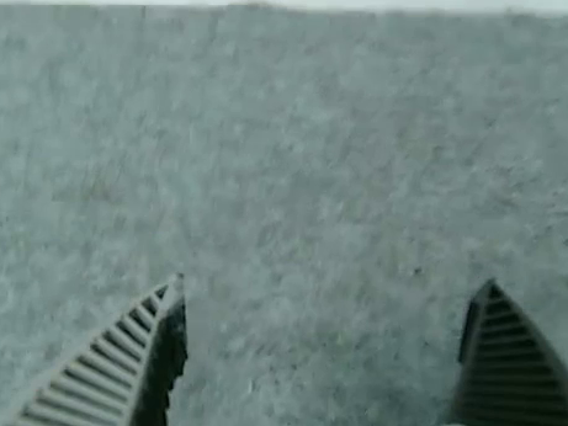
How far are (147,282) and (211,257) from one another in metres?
0.03

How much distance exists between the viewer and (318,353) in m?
0.24

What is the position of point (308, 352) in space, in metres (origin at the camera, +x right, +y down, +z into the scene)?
(0.011, 0.061, 0.245)

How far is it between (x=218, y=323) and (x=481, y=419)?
6.94 inches

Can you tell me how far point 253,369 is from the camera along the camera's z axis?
0.24 m

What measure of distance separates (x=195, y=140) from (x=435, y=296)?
0.15 meters

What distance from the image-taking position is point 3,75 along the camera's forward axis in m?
0.34

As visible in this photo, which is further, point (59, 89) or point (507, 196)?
point (59, 89)

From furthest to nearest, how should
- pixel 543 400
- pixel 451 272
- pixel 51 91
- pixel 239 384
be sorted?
pixel 51 91 > pixel 451 272 > pixel 239 384 > pixel 543 400

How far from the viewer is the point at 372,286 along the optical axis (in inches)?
10.40

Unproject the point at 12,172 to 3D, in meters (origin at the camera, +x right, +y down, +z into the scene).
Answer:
(-0.150, -0.022, 0.297)

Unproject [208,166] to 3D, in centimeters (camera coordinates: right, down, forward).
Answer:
(-4.1, -2.5, 30.2)

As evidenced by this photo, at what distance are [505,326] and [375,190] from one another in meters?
0.19

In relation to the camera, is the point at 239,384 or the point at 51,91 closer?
the point at 239,384

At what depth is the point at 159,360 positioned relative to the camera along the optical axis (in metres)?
0.10

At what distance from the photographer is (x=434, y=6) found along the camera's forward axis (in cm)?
39.4

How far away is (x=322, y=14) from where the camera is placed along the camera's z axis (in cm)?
39.0

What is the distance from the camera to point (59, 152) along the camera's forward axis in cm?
30.6

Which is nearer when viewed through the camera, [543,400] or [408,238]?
[543,400]

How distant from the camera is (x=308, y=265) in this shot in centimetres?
26.9

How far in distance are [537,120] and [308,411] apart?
0.22 metres

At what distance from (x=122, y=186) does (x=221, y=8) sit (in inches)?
6.64

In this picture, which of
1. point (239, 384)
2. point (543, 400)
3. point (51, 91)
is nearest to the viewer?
point (543, 400)
